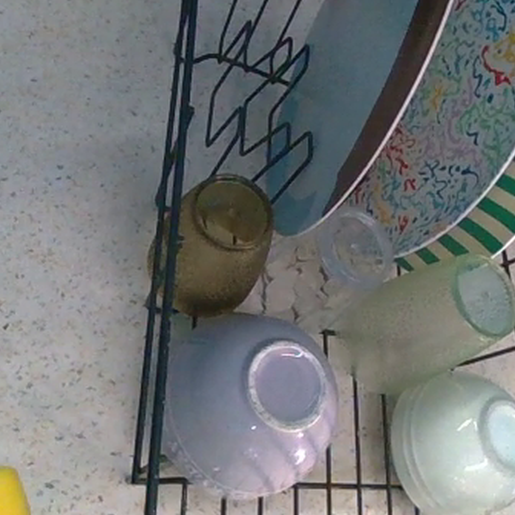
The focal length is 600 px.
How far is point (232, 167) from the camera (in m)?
0.481
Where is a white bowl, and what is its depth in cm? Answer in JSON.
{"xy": [465, 443], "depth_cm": 41.5}
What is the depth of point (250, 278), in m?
0.359
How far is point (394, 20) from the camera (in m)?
0.344
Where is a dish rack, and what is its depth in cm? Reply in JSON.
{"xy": [158, 377], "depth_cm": 27.0}
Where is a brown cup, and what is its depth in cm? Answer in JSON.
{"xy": [213, 242], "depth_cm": 33.2}
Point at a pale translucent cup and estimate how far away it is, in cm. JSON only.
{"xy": [420, 324], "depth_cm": 39.3}
